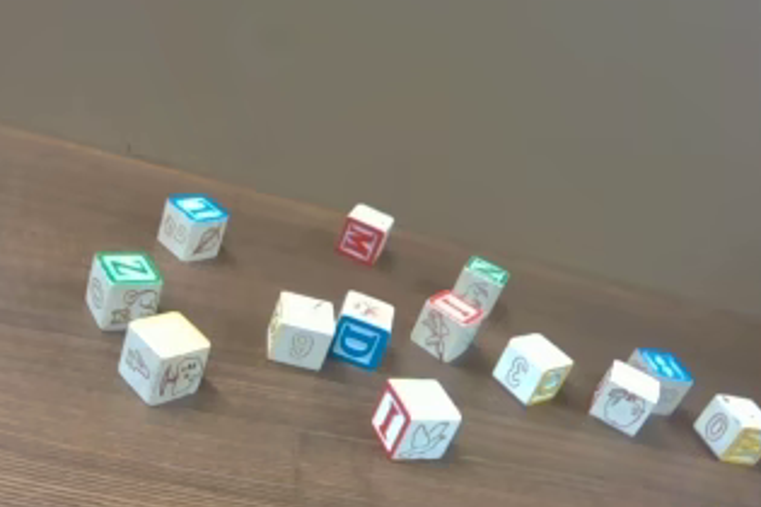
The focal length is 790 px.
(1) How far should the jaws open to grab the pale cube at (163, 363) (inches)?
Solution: 1.5
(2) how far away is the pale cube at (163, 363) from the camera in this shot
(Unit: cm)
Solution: 36.4
